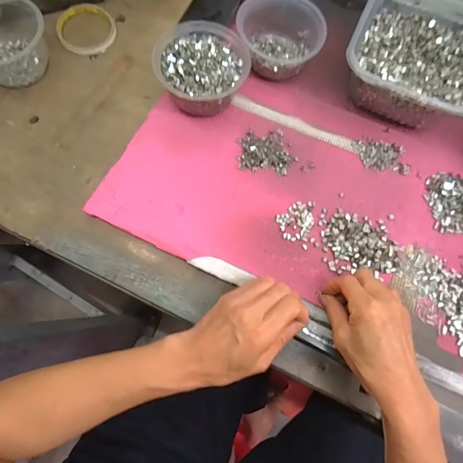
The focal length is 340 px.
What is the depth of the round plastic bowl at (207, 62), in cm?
44.1
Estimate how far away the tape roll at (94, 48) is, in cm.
49.7
